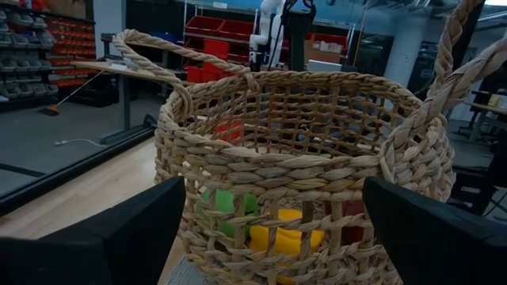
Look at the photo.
**Is the gap between the fingertips and the basket at (305, 123) smaller than 50 cm? (Y/N)**
Y

